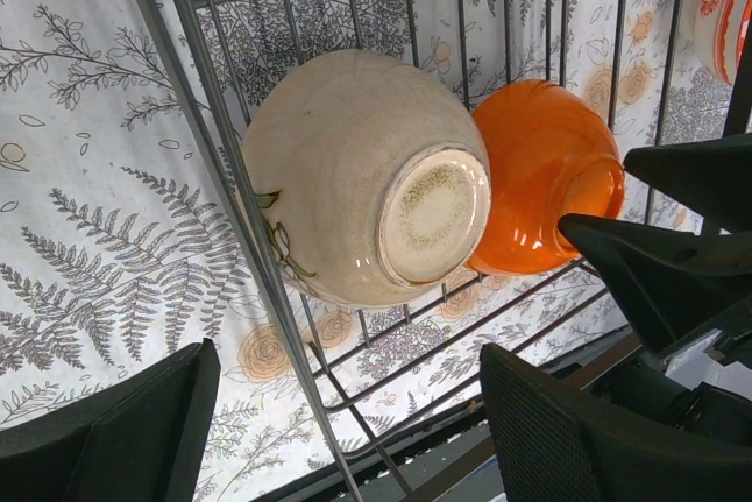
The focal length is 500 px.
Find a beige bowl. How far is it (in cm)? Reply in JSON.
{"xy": [366, 156], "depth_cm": 18.4}
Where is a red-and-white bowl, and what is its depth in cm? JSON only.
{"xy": [711, 37], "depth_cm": 33.2}
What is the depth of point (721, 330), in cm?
18.5
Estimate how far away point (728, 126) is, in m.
0.252
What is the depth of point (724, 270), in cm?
16.5
